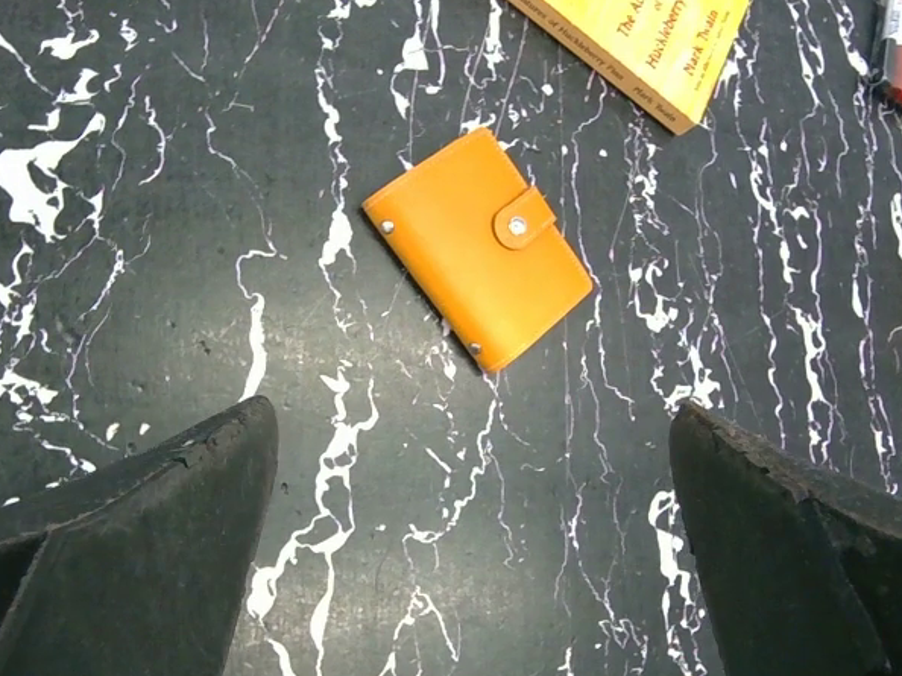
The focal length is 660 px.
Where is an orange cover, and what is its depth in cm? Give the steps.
Position in the image: (463, 221)
Edges: (422, 163), (547, 330)
Apparent size = √((547 - 422)² + (330 - 163)²) = 209 px
Real size ≈ 10.2 cm
Distance from the camera = focal length × real size / apparent size = 660 × 10.2 / 209 = 32.2 cm
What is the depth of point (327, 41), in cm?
32.3
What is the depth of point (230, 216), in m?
0.294
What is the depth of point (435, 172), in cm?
31.8
